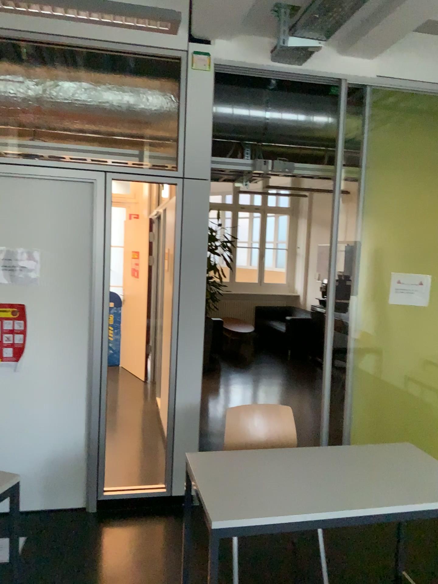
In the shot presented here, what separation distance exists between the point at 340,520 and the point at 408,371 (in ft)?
6.62

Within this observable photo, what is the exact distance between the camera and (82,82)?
3.13 meters

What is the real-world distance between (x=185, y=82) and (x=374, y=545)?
298 centimetres

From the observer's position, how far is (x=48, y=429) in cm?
307

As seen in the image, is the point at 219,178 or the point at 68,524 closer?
the point at 68,524

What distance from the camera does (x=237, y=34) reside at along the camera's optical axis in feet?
9.90

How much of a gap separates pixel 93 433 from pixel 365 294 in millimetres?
2081

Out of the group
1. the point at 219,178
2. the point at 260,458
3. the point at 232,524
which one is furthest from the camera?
the point at 219,178

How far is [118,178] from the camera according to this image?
3037mm

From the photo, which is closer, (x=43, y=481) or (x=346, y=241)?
(x=43, y=481)

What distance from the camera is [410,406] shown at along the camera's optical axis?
3605 mm

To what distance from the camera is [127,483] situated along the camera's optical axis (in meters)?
3.40

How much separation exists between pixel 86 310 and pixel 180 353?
0.65m

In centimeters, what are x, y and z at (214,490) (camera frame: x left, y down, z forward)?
(1, 82, 195)

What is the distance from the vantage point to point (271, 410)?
279 cm

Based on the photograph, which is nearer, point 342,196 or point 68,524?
point 68,524

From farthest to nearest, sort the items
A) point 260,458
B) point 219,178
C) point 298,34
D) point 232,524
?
point 219,178 > point 298,34 > point 260,458 > point 232,524

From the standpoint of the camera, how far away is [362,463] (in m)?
2.27

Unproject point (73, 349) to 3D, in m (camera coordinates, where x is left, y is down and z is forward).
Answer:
(0.91, 0.40, 3.05)

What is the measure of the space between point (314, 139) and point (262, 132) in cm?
41

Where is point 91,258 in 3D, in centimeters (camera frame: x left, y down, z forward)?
(79, -17, 301)

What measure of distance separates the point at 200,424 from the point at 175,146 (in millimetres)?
2225

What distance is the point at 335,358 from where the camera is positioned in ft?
11.2
